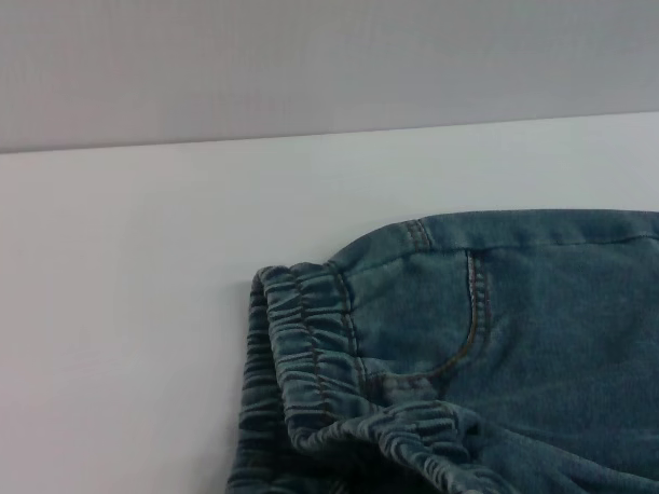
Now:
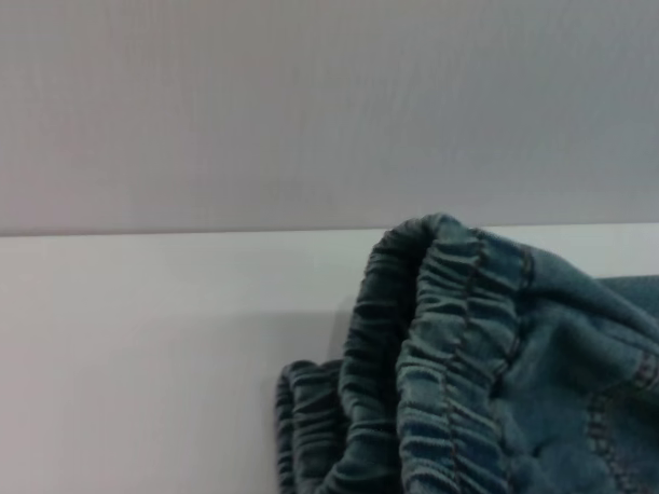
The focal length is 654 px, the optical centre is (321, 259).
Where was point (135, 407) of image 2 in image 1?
[170, 266]
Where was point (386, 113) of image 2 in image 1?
[358, 21]
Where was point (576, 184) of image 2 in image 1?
[527, 75]
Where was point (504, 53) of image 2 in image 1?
out of view
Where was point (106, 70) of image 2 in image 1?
out of view
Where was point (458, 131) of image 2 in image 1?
[421, 33]
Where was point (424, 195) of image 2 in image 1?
[397, 91]
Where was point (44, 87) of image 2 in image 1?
[78, 15]
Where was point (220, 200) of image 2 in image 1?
[226, 102]
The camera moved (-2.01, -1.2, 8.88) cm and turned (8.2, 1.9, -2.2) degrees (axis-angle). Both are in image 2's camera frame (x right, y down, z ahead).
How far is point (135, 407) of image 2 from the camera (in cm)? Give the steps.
Match in image 1: (170, 266)
Lens distortion: small
Without the rotation = (170, 266) rotated by (-8.2, -1.9, 2.2) degrees = (143, 354)
Disparity in y = 354 - 407 = -53 px
Pixels from centre = 354 - 259 = 95 px
Depth = (focal length * move down - pixels from centre * move ahead) / disparity = (654 * (-1.2) - 95 * 8.88) / (-53) = (-784.8 - 843.6) / (-53) = -1628.4 / (-53) = 30.7 cm
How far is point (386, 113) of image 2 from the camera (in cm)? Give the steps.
Match in image 1: (358, 21)
Lens distortion: small
Without the rotation = (358, 21) rotated by (-8.2, -1.9, 2.2) degrees = (342, 124)
Disparity in x = 342 - 386 = -44 px
Pixels from centre = 342 - 321 = 21 px
Depth = (focal length * move right - pixels from centre * move ahead) / disparity = (654 * (-2.01) - 21 * 8.88) / (-44) = (-1314.54 - 186.48) / (-44) = -1501.02 / (-44) = 34.1 cm
